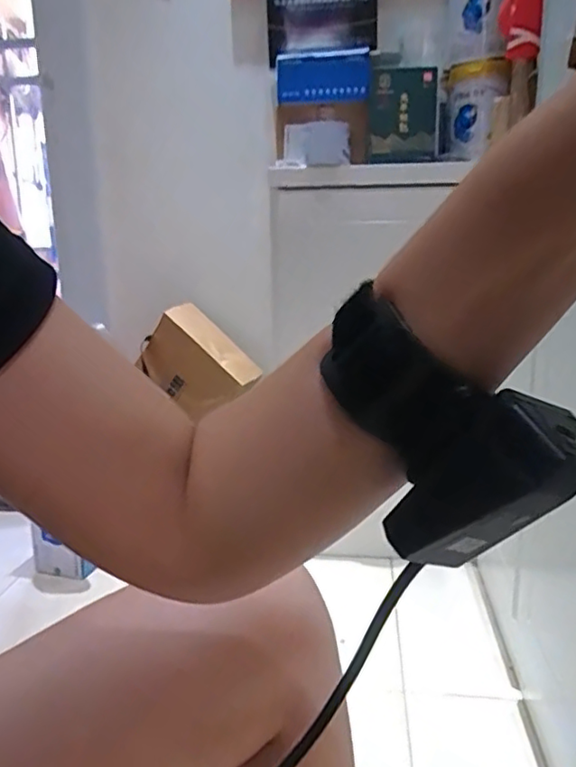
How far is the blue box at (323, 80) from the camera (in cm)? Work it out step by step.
Edge pixels: (276, 80), (370, 74)
True size ≈ 19.2 cm
Apparent size = √((370 - 276)² + (80 - 74)²) = 94 px
Focal length ≈ 610 px
Distance = focal length × true size / apparent size = 610 × 19.2 / 94 = 124.6 cm
